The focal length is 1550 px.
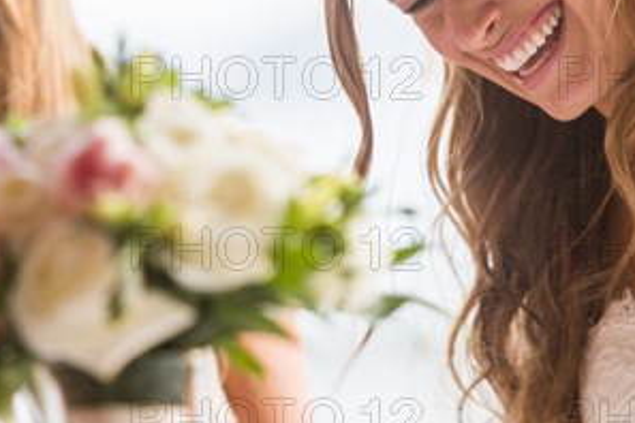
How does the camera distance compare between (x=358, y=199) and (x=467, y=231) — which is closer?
(x=358, y=199)

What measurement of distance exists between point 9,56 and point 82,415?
67 centimetres

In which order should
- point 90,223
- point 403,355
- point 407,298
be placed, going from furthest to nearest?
point 403,355
point 407,298
point 90,223

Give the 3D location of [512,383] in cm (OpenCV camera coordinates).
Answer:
(18, 16, 148)

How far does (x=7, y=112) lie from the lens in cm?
133

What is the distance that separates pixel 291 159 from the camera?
74cm

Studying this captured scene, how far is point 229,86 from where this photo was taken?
1.63 m

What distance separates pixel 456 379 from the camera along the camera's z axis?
148cm

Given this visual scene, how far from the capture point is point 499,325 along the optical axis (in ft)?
4.83

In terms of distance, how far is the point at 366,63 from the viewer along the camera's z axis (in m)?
1.72

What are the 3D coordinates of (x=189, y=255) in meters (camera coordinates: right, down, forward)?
(-0.06, 0.02, 0.69)

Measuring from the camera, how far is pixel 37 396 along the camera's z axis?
2.39 feet

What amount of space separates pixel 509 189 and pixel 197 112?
2.55 ft

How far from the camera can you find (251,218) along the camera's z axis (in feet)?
2.31

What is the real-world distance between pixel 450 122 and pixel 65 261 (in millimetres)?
875

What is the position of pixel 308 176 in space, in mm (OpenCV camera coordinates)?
(-4, -17, 756)

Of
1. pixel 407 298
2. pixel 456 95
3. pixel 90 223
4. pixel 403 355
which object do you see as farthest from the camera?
pixel 403 355

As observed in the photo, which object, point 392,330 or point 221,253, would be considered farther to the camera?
point 392,330

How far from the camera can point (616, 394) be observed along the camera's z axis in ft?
4.42

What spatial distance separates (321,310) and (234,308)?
0.06 meters

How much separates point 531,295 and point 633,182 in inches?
5.7
